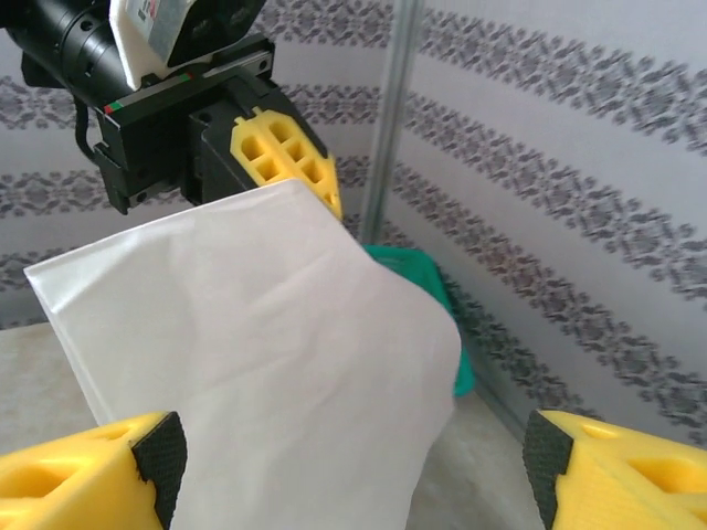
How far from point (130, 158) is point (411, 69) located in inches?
28.35

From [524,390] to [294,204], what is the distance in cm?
61.0

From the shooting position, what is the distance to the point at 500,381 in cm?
71.9

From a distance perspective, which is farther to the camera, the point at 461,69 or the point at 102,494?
the point at 461,69

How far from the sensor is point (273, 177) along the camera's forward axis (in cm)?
19.4

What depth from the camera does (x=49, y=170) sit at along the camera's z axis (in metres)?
0.641

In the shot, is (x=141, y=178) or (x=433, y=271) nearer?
(x=141, y=178)

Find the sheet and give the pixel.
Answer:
[255,353]

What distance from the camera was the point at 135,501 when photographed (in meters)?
0.075

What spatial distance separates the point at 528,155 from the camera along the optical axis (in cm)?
60.6

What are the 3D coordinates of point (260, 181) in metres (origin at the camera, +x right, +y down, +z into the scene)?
(-0.040, -0.038, 0.186)

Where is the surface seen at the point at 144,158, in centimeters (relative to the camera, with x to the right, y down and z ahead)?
(-9.0, -4.8, 18.6)

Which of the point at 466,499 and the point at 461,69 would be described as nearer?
the point at 466,499

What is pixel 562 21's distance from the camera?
53.2 cm

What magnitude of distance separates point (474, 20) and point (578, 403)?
0.578 meters

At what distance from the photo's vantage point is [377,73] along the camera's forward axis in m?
0.796

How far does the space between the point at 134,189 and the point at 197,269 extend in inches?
2.61

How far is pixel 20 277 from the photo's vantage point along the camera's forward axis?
70.7 cm
